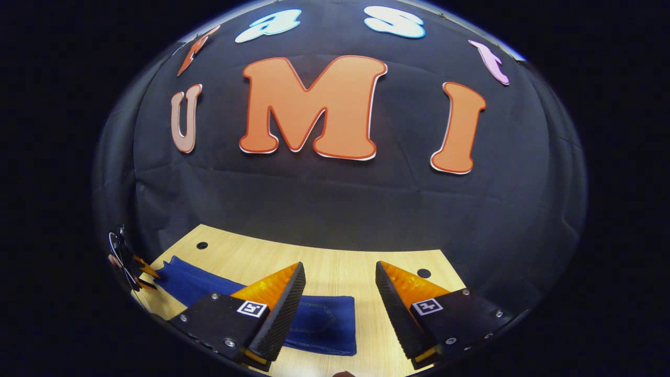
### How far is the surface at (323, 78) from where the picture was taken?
I'd estimate 12.8 inches.

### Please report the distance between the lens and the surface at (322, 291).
The surface at (322, 291) sits about 17.0 inches away.

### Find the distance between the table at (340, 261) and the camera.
22.8 inches.

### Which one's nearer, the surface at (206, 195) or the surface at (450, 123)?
Pretty sure it's the surface at (450, 123).

